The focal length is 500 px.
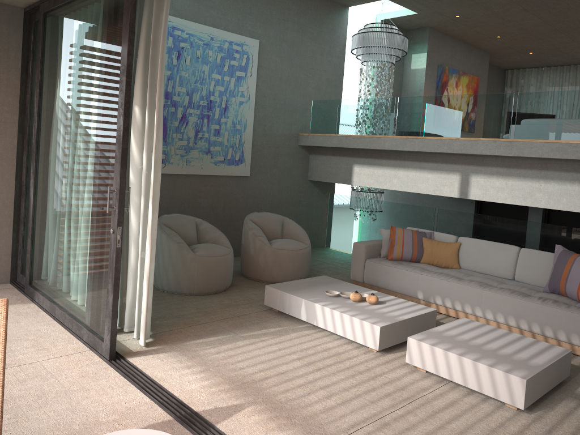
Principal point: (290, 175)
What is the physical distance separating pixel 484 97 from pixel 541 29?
4.32 m

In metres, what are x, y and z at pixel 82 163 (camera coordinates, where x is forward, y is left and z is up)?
(4.13, 1.71, 0.10)

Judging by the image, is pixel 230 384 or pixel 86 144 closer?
pixel 230 384

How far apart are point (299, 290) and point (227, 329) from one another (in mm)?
865

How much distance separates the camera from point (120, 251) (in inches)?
143

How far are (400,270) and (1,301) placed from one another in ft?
14.1

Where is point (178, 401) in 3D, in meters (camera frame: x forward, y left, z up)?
(3.16, 0.71, -1.43)

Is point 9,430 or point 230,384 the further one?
point 230,384

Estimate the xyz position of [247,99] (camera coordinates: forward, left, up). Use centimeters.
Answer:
(746, 64, 113)

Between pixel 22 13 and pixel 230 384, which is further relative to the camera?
pixel 22 13

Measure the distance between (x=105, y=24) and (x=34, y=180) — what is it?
198 centimetres

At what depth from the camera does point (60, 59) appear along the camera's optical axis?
457 cm

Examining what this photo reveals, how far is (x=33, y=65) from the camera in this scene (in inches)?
210

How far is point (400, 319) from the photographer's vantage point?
4322 mm

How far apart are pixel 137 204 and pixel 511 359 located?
10.2 ft

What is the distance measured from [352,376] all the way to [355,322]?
63cm

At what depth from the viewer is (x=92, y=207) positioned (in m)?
3.97

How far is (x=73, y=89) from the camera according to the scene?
4.33 metres

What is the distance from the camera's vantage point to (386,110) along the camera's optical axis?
7307 mm

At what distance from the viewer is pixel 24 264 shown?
17.7 feet

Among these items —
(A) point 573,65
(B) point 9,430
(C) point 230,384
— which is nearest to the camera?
(B) point 9,430

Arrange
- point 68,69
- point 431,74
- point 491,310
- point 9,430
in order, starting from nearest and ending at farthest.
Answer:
point 9,430, point 68,69, point 491,310, point 431,74

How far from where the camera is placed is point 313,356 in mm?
4011
